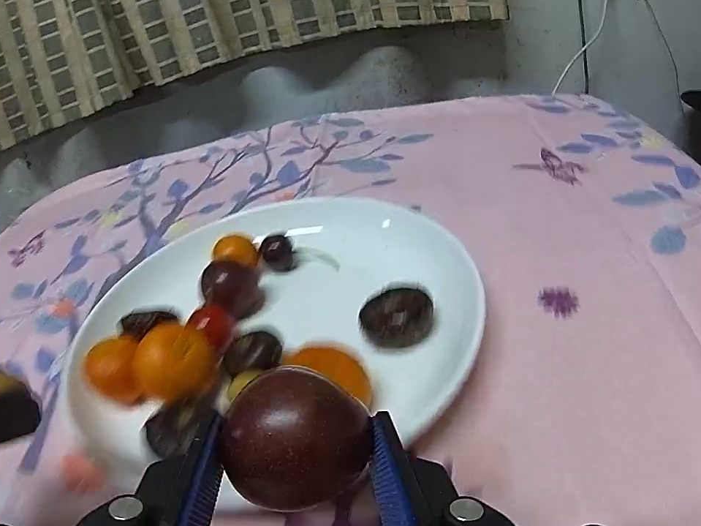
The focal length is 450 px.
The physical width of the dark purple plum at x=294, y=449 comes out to 3.7 centimetres.
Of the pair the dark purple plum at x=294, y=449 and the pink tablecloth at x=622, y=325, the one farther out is the pink tablecloth.
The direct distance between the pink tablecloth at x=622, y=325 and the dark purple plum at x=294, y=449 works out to 21.4 centimetres.
